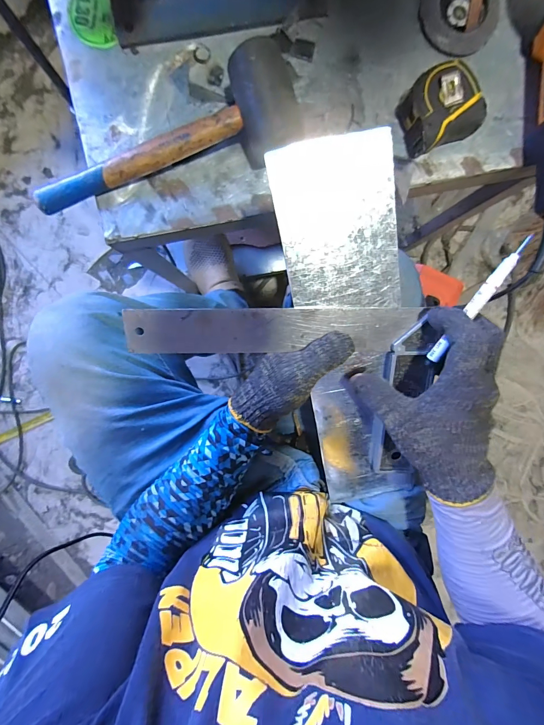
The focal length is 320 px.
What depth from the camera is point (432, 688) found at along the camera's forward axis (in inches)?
7.50

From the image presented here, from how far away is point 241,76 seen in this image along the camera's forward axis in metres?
0.333

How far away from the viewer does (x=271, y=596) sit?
0.802 feet

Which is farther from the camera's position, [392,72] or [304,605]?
[392,72]

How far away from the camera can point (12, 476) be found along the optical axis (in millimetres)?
925

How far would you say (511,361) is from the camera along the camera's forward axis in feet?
3.219

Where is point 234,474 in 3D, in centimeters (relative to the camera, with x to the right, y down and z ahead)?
(-4.0, 12.1, 34.9)

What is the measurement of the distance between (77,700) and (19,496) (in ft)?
3.188

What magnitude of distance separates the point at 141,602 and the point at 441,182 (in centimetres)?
55.7

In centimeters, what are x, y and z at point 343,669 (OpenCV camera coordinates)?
(4.3, 18.3, 19.2)

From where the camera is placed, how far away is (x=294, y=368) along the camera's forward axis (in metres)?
0.297

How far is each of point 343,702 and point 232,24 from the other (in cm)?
61.0

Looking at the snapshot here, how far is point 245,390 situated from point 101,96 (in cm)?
38.0

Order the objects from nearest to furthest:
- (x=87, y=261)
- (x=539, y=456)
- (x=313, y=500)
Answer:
(x=313, y=500), (x=87, y=261), (x=539, y=456)

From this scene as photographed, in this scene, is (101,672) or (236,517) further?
(236,517)

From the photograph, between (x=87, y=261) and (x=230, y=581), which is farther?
(x=87, y=261)

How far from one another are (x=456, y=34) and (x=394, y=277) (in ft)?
1.090

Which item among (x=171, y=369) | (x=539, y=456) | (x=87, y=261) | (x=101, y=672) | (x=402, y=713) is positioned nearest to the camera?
(x=402, y=713)

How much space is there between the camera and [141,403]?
1.234ft

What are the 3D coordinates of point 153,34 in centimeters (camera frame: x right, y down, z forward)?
(-13.5, -37.4, 36.8)

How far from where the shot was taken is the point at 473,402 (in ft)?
0.842

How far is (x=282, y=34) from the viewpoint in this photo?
37.2cm

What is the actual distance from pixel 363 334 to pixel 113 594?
1.055 ft
